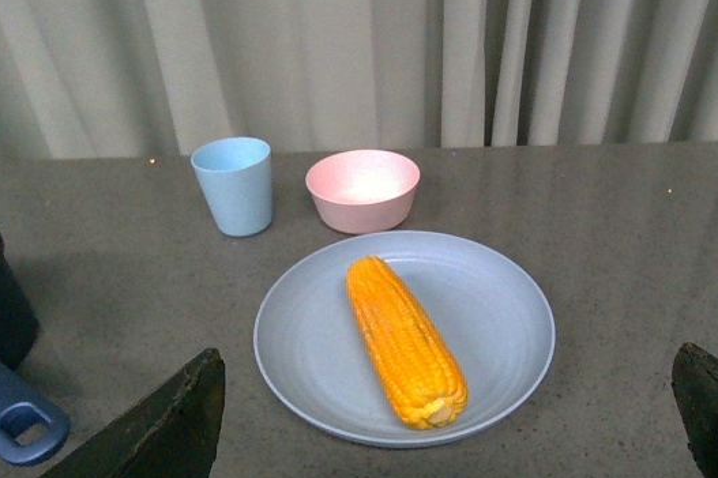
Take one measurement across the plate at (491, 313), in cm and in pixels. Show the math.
True span ~ 22.0 cm
Edge pixels: (254, 339), (555, 339)
Span in pixels = 555 - 254 = 301 px
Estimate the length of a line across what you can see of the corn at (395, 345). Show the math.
True span ~ 4.9 cm
Edge pixels: (370, 358), (434, 326)
Span in pixels = sqrt((434 - 370)**2 + (358 - 326)**2) = 72 px
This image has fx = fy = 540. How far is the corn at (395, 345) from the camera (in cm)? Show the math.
Distance = focal length * true span / span in pixels = 540 * 4.9 / 72 = 36.8 cm
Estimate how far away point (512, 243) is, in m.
0.546
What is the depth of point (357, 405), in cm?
37.4
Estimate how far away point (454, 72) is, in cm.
68.0
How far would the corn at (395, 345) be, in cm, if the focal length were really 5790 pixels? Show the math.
Distance = focal length * true span / span in pixels = 5790 * 4.9 / 72 = 394.0 cm
